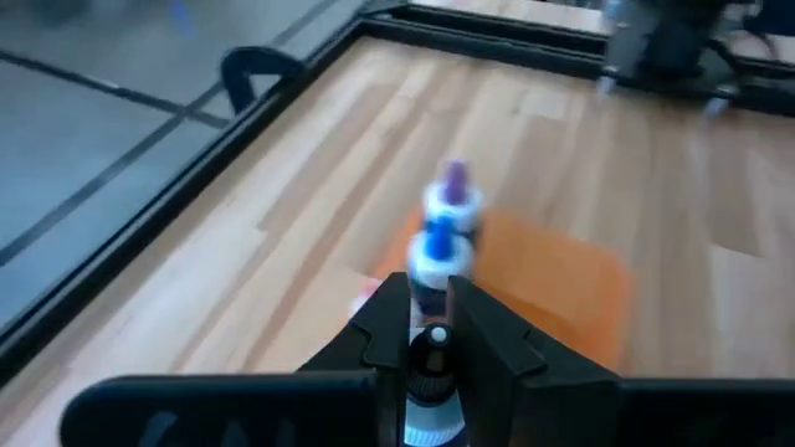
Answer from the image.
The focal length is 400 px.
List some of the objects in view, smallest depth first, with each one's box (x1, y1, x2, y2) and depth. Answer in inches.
bottle with blue cap: [407, 215, 473, 318], 7.2 in
bottle with purple cap: [424, 160, 483, 246], 8.1 in
orange mat: [370, 210, 631, 370], 11.3 in

